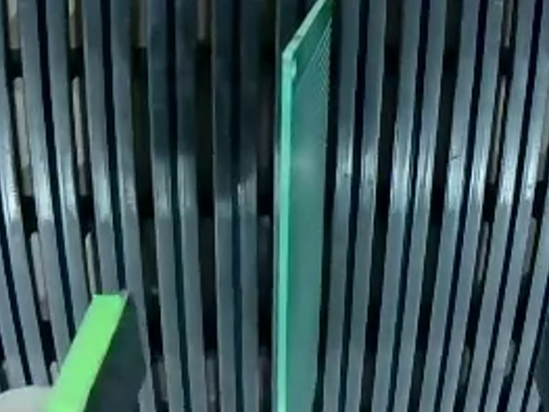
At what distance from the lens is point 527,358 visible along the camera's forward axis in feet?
0.76

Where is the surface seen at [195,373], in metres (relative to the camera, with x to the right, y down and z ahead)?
(-0.024, 0.050, 0.219)

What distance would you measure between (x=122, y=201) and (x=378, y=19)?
8.1 cm

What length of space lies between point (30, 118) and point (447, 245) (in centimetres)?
11.8

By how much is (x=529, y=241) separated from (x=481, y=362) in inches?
1.69

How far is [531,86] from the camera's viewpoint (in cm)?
19.3

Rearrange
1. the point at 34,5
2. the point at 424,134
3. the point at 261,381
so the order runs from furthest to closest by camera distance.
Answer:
the point at 261,381 → the point at 424,134 → the point at 34,5

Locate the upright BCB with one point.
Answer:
(301, 216)

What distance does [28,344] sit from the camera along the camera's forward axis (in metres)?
0.21

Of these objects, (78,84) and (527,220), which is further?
(527,220)

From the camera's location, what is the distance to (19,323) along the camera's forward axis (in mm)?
210

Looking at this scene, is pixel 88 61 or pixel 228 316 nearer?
pixel 88 61

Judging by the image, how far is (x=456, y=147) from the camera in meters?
0.20

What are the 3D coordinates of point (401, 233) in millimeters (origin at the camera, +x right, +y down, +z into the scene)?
(35, 8, 204)

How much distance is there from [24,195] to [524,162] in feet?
0.45

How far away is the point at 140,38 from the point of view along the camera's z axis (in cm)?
18.2

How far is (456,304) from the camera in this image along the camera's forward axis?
0.712ft

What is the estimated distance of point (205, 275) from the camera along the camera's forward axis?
0.21m
